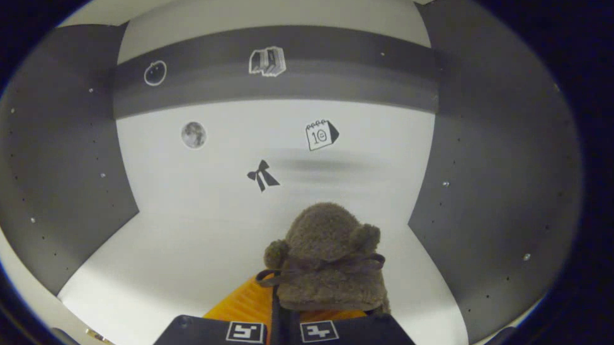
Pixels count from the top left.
between the spot at (182, 91) and the spot at (262, 332) which is further from camera -> spot at (182, 91)
Distance of the spot at (187, 214) from camera < 600 millimetres? -> yes
Estimate depth: the spot at (399, 316). Answer in millimetres. Number only. -> 142
distance the spot at (262, 332) and the spot at (399, 316)
Answer in millimetres. Number only. -> 177
How much distance separates the camera from the spot at (422, 170) in millimetres? Number only. -> 272
Let me know the depth of the spot at (170, 118). Answer in millimetres. Number only. -> 225
